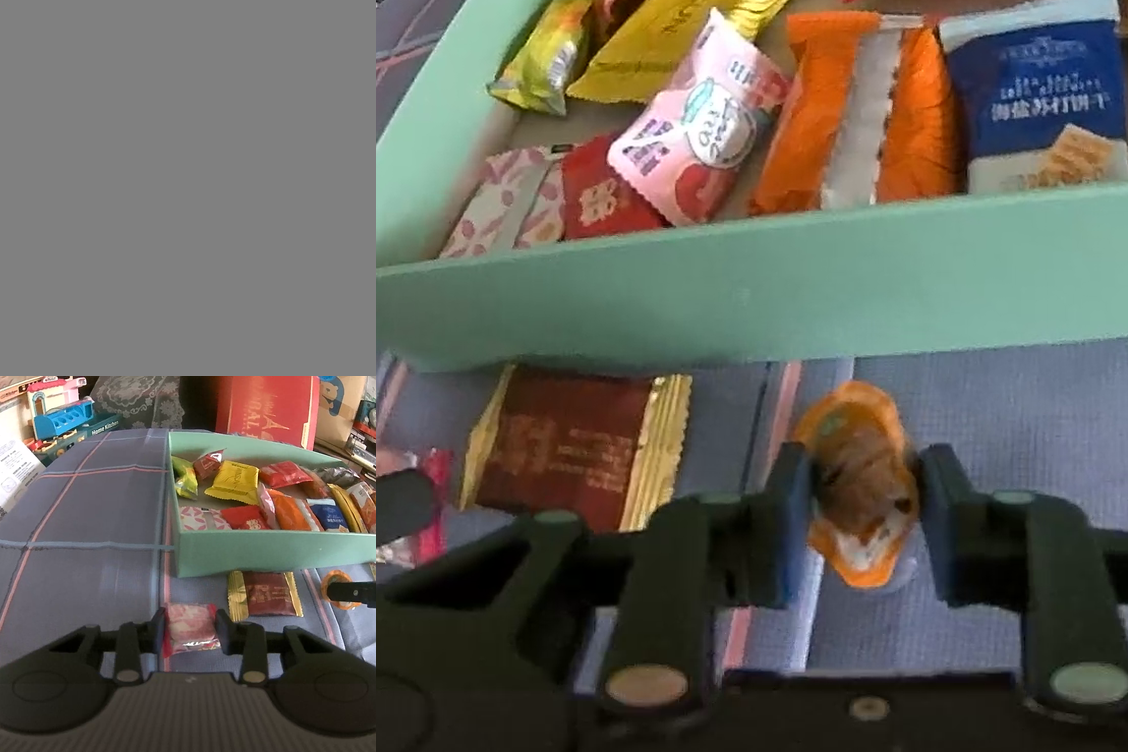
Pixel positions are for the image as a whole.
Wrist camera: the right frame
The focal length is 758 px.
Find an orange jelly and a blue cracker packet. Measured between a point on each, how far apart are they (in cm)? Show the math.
Orange jelly: pixel (861, 484), depth ~ 13.5 cm
Blue cracker packet: pixel (1043, 98), depth ~ 19.6 cm
Gap in the image plane ~ 9.9 cm
Depth gap = 19.6 - 13.5 = 6.1 cm
Straight-line distance = sqrt(gap in the image plane**2 + depth gap**2) = sqrt(9.9**2 + 6.1**2) = 11.6 cm
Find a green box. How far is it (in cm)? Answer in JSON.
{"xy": [941, 301], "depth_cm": 17.1}
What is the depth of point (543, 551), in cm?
7.6
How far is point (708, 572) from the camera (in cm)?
7.5
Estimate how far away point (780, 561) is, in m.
0.097
